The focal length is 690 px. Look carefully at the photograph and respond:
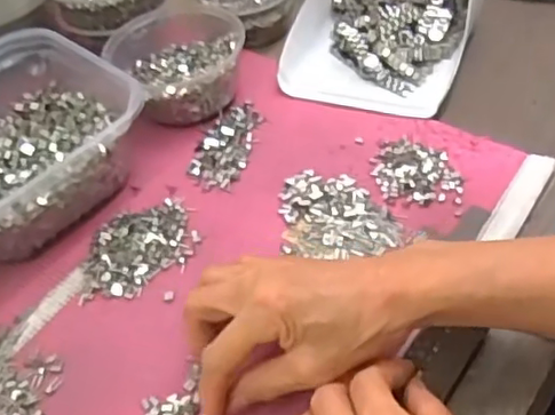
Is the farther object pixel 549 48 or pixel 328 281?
pixel 549 48

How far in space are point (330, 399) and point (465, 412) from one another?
9.5 cm

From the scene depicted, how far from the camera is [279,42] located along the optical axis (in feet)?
2.15

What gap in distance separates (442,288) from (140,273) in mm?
219

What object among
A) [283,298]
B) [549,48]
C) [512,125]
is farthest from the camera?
[549,48]

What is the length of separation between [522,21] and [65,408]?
0.50 meters

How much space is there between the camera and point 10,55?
572mm

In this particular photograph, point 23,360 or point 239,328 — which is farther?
point 23,360

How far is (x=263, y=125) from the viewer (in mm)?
568

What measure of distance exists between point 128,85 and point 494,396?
326 millimetres

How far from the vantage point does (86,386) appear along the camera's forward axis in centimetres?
44.3

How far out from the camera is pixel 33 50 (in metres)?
0.58

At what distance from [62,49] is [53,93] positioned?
0.129ft

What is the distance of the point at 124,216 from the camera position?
517 mm

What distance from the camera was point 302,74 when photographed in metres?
0.59

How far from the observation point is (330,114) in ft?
1.86

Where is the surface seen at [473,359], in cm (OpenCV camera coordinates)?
(11.9, 9.2, 41.9)

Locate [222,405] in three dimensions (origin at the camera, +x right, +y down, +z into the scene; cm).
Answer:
(-2.9, 10.6, 38.7)

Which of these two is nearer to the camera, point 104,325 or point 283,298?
point 283,298

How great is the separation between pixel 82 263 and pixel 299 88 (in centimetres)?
22.4

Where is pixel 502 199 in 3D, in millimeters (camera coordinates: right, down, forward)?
(158, -6, 474)

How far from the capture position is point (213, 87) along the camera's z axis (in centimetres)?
55.9

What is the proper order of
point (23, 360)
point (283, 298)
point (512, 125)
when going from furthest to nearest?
point (512, 125) → point (23, 360) → point (283, 298)
